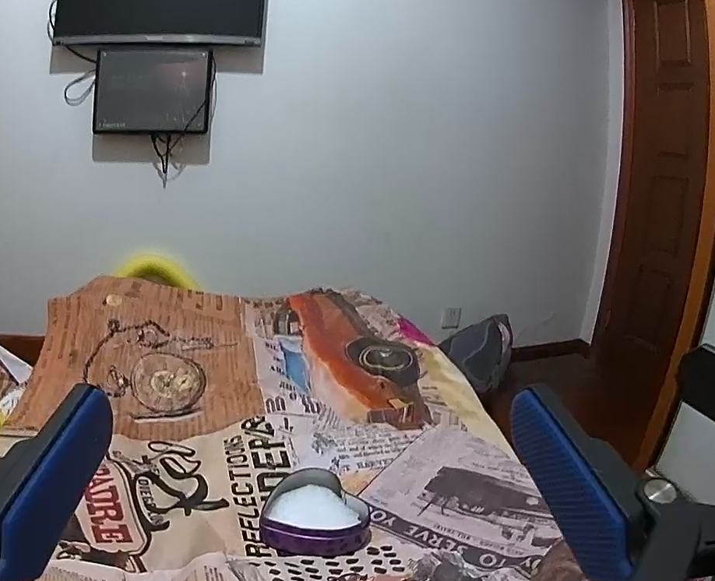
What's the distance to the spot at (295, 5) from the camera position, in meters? Close to 1.460 m.
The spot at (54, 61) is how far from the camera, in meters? Looks like 1.248 m.
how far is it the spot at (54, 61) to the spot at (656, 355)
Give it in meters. Around 2.680 m, point to point.
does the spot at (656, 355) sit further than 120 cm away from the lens Yes.
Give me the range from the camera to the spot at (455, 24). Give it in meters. 1.661 m or so.
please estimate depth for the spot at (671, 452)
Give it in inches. The spot at (671, 452) sits about 45.3 in away.
